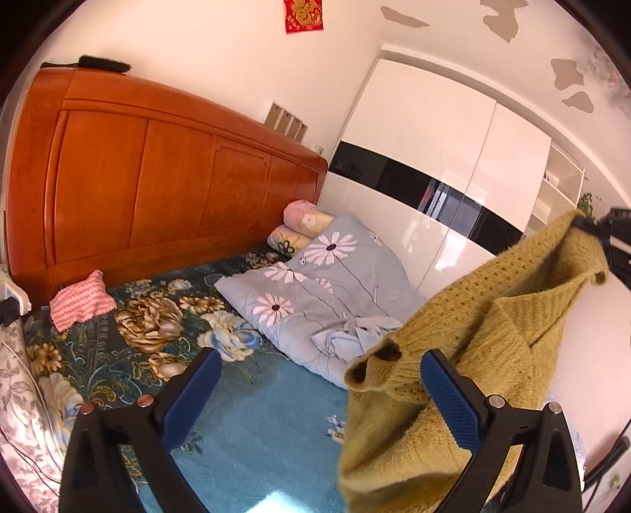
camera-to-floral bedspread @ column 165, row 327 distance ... 56 cm
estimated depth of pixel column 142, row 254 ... 64 cm
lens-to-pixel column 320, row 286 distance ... 99 cm
